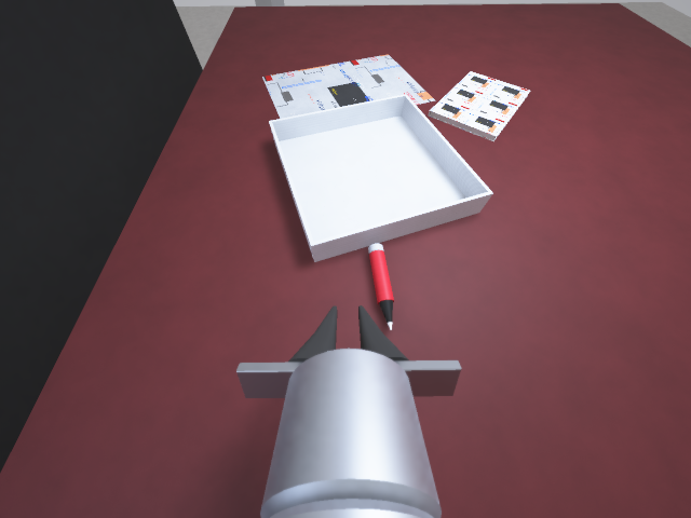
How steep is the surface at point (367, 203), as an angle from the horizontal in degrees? 0°.
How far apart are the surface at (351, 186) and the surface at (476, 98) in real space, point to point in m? 0.327 metres.
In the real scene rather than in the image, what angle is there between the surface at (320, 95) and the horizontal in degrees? 0°.
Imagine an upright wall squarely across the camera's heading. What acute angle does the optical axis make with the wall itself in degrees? 30°.
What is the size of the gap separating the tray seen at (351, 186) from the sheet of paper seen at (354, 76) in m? 0.016 metres.
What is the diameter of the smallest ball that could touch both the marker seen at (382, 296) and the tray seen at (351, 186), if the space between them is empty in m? 0.007 metres.
